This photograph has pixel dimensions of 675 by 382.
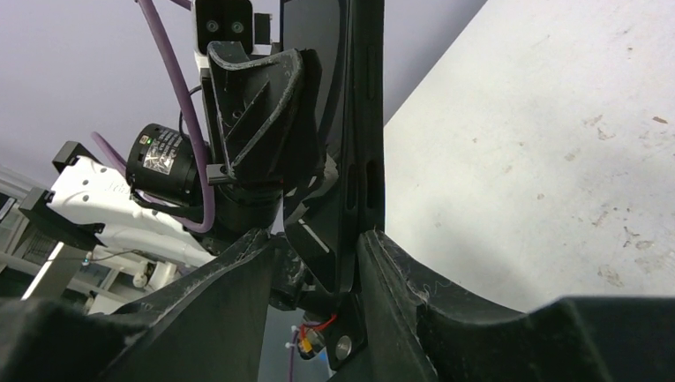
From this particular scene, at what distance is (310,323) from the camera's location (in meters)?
0.56

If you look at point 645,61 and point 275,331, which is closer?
point 645,61

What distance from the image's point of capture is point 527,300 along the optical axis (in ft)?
1.12

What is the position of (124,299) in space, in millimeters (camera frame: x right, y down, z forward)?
(-1604, 818, 2815)

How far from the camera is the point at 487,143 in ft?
1.56

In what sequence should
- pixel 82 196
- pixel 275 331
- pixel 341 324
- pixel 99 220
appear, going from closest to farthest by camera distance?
pixel 82 196 < pixel 99 220 < pixel 341 324 < pixel 275 331

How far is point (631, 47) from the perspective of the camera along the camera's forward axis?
380 mm

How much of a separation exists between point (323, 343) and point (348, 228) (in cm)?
43.6

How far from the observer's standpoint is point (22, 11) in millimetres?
541

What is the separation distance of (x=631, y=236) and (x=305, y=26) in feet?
0.97

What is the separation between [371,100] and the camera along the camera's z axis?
5.13 inches

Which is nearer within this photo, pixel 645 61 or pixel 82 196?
pixel 645 61

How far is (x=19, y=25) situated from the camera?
1.804 feet

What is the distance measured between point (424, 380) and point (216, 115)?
0.21 metres

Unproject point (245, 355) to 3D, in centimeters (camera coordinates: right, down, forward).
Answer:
(-2.4, 4.2, 9.7)

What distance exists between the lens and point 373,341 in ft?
0.37

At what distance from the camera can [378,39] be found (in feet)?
0.42

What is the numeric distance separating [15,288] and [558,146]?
3586 mm

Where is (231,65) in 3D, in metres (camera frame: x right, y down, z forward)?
(-0.060, -0.071, 0.213)

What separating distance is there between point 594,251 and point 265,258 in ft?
0.99

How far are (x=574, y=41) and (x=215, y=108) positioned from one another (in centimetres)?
41.9

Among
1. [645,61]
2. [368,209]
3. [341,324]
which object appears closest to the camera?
[368,209]

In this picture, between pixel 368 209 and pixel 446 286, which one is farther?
pixel 368 209
